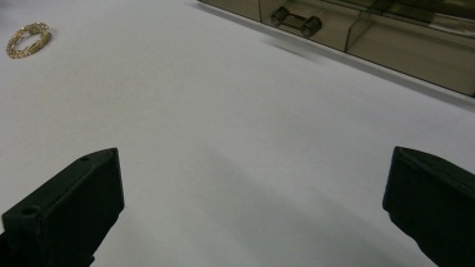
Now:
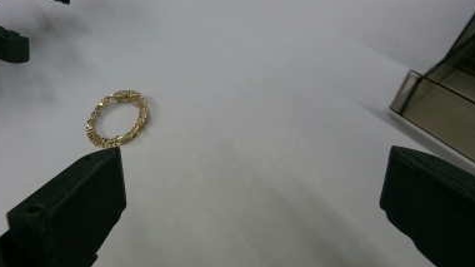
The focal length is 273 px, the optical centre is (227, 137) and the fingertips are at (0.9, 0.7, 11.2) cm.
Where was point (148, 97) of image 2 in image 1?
[51, 27]
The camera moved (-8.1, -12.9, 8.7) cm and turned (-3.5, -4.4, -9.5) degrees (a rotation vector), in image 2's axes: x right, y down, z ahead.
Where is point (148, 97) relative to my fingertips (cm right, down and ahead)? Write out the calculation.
In image 1: (51, 27)
Lens distortion: small
Corrected for the turn = (51, 27) rotated by (3.5, 4.4, 9.5) degrees = (96, -13)
Shift in y = -13 − 97 = -110 px
Pixels from centre = -13 − 137 = -150 px
Depth = (focal length × move down − pixels from centre × move ahead) ÷ shift = (273 × (-12.9) − (-150) × 8.7) ÷ (-110) = (-3521.7 − (-1305)) ÷ (-110) = -2216.7 ÷ (-110) = 20.2 cm
Right of the camera = (x − centre x) × depth ÷ focal length = (148 − 227) × 20.2 ÷ 273 = -5.8 cm
Down from the camera = (y − centre y) × depth ÷ focal length = (97 − 137) × 20.2 ÷ 273 = -3.0 cm
Offset = (right, down, depth) − fingertips = (-5.8, -3.0, 20.2) − (0.9, 0.7, 11.2) = (-6.7, -3.7, 9.0) cm
Is that point where the fingertips would close? no
